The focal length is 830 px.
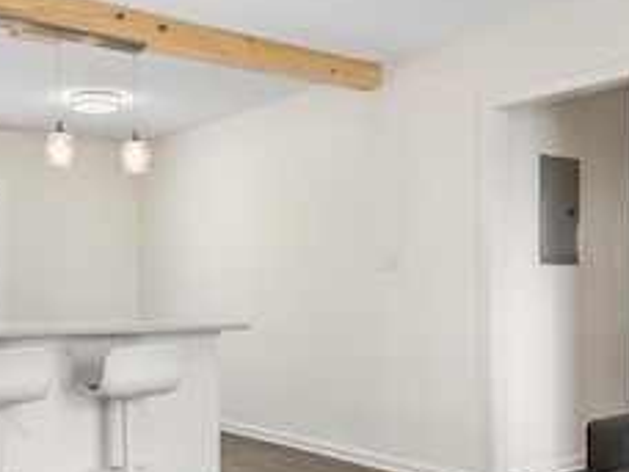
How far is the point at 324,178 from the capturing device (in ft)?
18.6

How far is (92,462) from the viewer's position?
4.01 metres

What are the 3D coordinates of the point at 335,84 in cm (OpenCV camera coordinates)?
(11, -92, 507)

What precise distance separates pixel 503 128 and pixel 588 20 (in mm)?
730

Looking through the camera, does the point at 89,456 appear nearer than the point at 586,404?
Yes

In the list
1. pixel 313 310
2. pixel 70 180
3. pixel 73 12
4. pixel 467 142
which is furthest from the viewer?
pixel 70 180

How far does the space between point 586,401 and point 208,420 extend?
2.36 m

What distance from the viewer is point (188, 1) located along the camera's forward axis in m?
4.00

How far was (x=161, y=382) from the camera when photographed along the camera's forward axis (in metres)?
3.84

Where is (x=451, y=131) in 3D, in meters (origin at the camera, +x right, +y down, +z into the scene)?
(0.76, -0.59, 4.78)

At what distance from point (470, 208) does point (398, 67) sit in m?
1.06

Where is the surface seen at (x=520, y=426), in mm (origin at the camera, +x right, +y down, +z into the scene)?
(1162, 1089, 4797)

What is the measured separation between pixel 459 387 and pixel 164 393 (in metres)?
1.68

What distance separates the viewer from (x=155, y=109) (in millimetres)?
6310

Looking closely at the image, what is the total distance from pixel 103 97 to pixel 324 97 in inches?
58.9

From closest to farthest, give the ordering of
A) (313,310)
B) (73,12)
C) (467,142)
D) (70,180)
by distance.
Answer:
(73,12), (467,142), (313,310), (70,180)

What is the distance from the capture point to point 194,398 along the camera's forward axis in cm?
444

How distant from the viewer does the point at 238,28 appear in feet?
14.6

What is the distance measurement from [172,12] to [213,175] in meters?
2.65

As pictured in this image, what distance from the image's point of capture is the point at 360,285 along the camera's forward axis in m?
5.36

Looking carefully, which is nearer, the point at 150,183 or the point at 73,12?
the point at 73,12

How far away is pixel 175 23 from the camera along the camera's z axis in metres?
4.26
